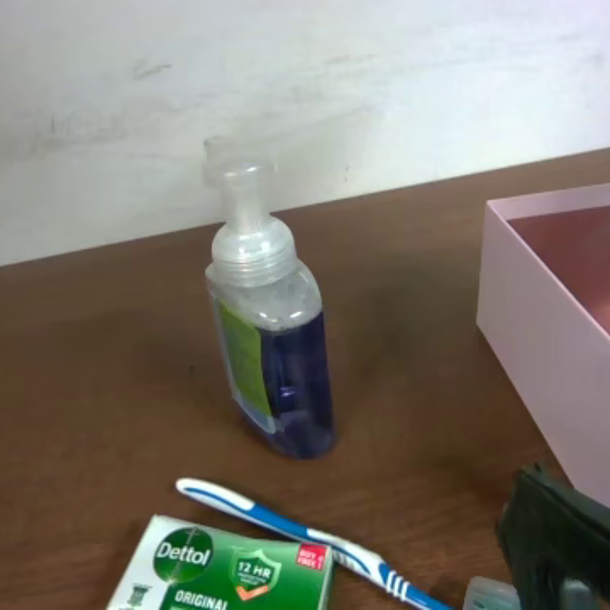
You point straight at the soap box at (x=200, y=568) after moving 17 millimetres left and 132 millimetres down.
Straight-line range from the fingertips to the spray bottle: 167 millimetres.
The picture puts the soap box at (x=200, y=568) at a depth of 235 millimetres.
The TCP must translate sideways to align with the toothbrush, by 20 millimetres left.
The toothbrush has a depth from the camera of 296 millimetres.
